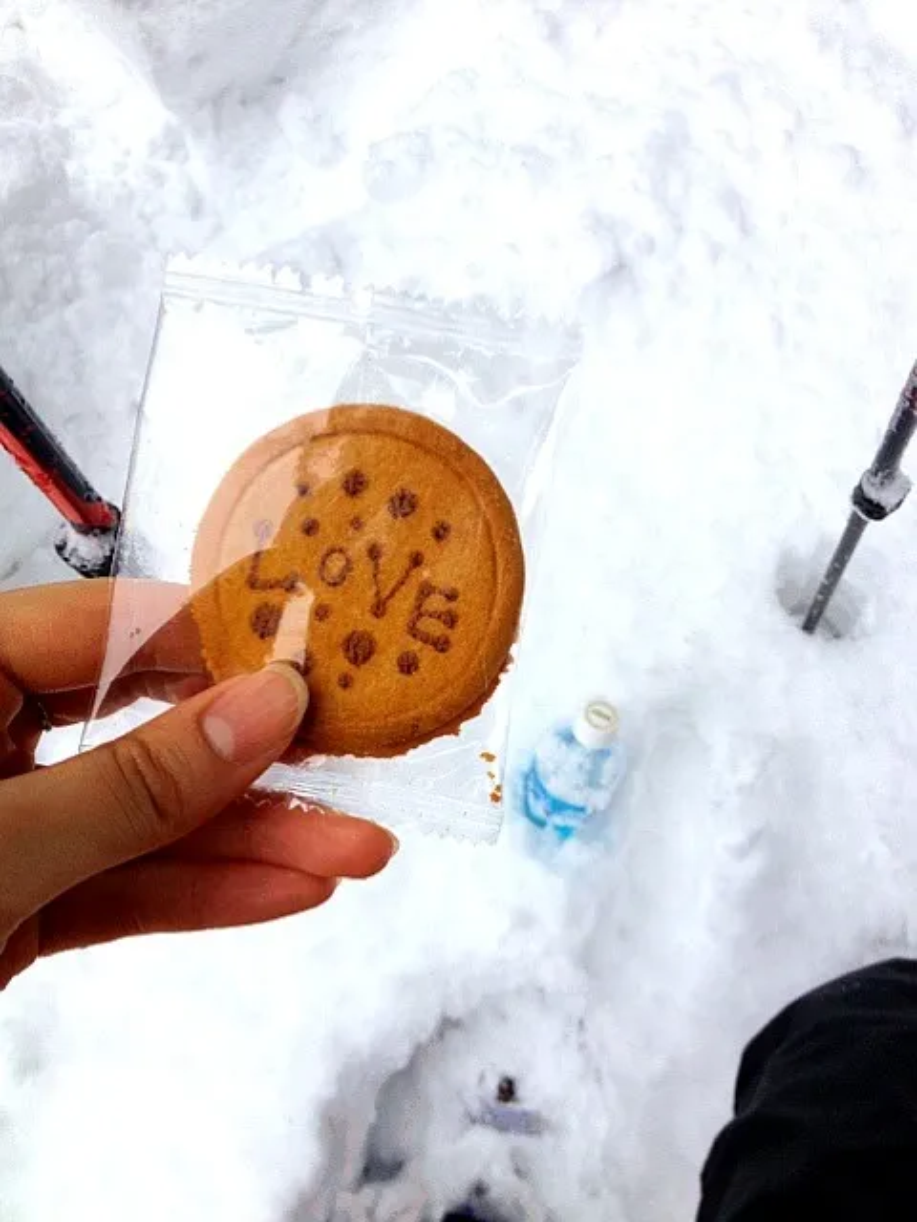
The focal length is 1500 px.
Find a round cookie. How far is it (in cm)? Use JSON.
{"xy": [363, 573], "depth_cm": 25.5}
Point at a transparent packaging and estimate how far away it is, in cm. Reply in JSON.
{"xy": [341, 529], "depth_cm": 25.6}
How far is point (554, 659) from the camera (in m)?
0.344
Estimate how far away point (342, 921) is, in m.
0.331
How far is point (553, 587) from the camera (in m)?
0.350
